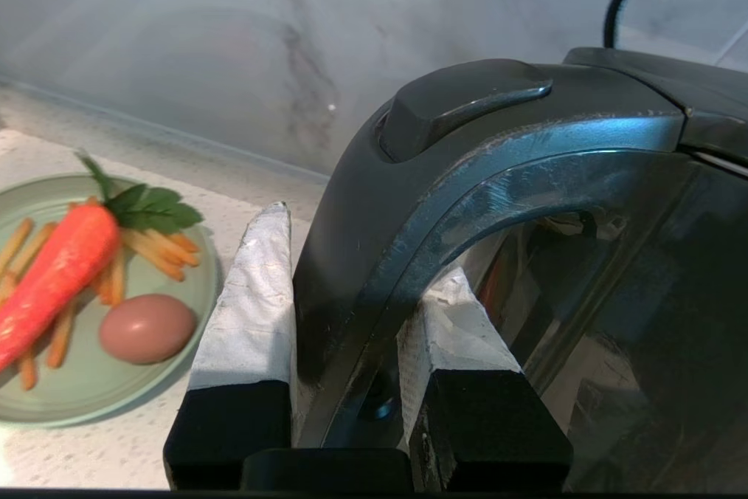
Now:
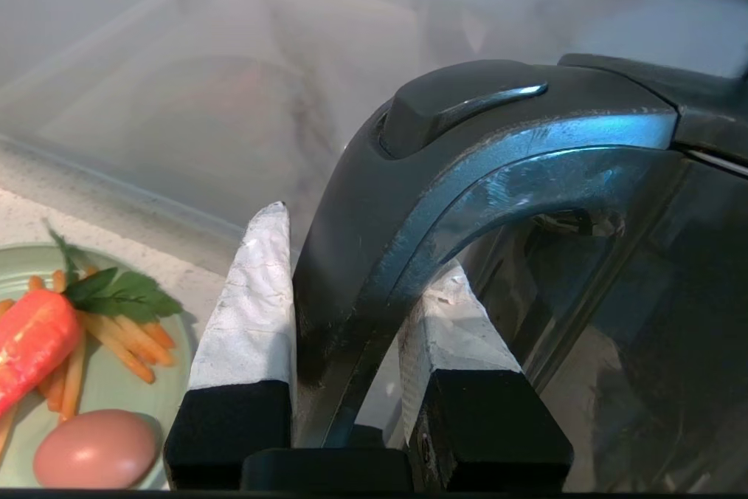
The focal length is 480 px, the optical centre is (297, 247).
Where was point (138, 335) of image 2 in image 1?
[166, 244]
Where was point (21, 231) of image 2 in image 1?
[52, 168]
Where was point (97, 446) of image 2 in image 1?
[148, 319]
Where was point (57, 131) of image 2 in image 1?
[78, 76]
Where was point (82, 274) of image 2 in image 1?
[112, 195]
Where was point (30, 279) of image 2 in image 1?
[68, 205]
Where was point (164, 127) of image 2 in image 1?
[174, 63]
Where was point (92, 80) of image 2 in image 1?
[109, 25]
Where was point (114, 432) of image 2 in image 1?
[160, 309]
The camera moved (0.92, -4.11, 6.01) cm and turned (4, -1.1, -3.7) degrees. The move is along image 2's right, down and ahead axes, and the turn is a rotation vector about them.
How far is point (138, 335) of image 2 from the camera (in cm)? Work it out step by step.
In image 1: (166, 244)
Lens distortion: small
Corrected for the turn = (166, 244) rotated by (-4, 1.1, 3.7) degrees = (175, 269)
Parallax in y = 269 - 335 = -66 px
Pixels from centre = 269 - 247 = 22 px
Depth = (focal length · move down - pixels from centre · move ahead) / parallax = (480 · (-4.11) - 22 · 6.01) / (-66) = (-1972.8 - 132.22) / (-66) = -2105.02 / (-66) = 31.9 cm
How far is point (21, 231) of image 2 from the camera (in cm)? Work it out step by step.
In image 1: (52, 168)
Lens distortion: small
Corrected for the turn = (52, 168) rotated by (-4, 1.1, 3.7) degrees = (70, 188)
Parallax in x = 70 - 21 = 49 px
Pixels from centre = 70 - 297 = -227 px
Depth = (focal length · move right - pixels from centre · move ahead) / parallax = (480 · 0.92 - (-227) · 6.01) / 49 = (441.6 - (-1364.27)) / 49 = 1805.87 / 49 = 36.9 cm
